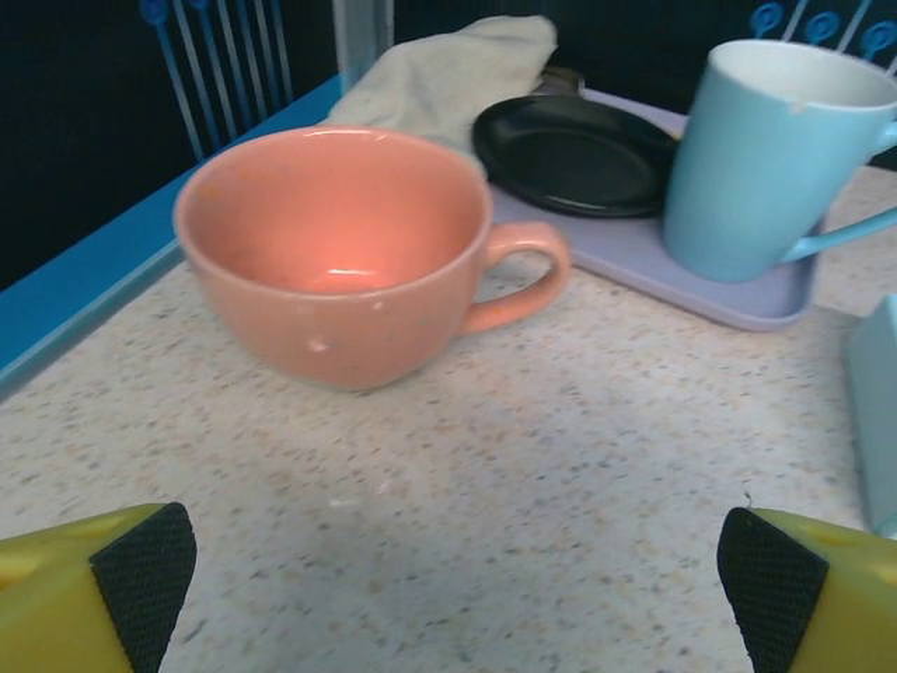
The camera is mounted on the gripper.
### what sideways move puts the gripper in line with the orange ceramic cup?
2.2 inches to the left

### Along the gripper's pointing direction, how far is the fingertip plane from the orange ceramic cup?
7.0 inches

